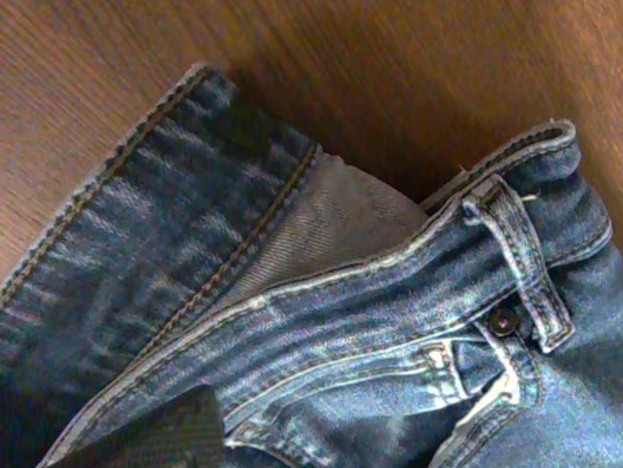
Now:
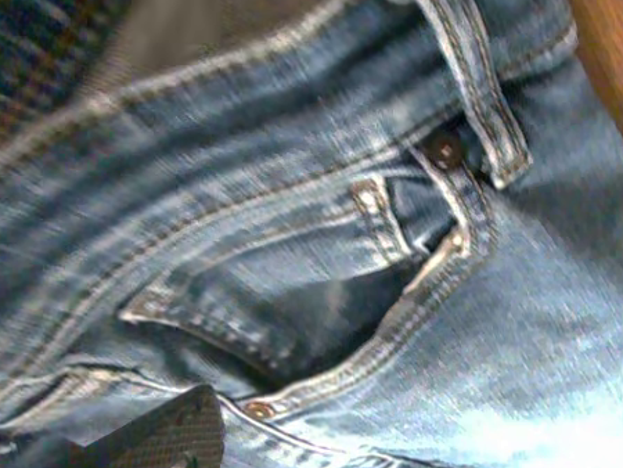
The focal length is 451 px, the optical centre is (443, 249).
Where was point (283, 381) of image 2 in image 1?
out of view
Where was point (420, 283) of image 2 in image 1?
[471, 418]
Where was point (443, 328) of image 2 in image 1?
[490, 462]
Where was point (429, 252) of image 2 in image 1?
[482, 393]
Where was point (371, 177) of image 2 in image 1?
[441, 341]
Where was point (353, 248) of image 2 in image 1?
[418, 392]
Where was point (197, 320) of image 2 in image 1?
[279, 444]
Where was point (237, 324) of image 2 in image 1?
[311, 449]
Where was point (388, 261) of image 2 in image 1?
[447, 403]
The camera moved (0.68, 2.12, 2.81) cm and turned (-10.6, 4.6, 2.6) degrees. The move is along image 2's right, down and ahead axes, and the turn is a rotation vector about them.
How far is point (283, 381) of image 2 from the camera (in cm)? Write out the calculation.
In image 1: out of view, so can't triangulate
Depth ≈ 15.6 cm
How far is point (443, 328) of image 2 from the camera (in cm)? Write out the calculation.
In image 1: (490, 462)
Lens distortion: small
Without the rotation = (490, 462) rotated by (10.6, -4.6, -2.6) degrees = (459, 365)
Parallax in y = 365 − 328 = 37 px
Pixels from centre = 365 − 249 = 116 px
Depth = (focal length × move down − pixels from centre × move ahead) ÷ parallax = (451 × 2.12 − 116 × 2.81) ÷ 37 = (956.12 − 325.96) ÷ 37 = 630.16 ÷ 37 = 17.0 cm
